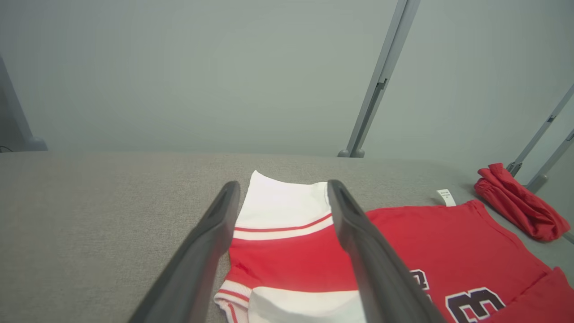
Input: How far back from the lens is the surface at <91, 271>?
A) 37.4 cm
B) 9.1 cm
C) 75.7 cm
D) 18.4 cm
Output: D) 18.4 cm
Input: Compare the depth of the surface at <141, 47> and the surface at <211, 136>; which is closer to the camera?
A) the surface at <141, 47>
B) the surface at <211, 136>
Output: A) the surface at <141, 47>
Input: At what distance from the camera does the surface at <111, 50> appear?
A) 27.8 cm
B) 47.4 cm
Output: B) 47.4 cm
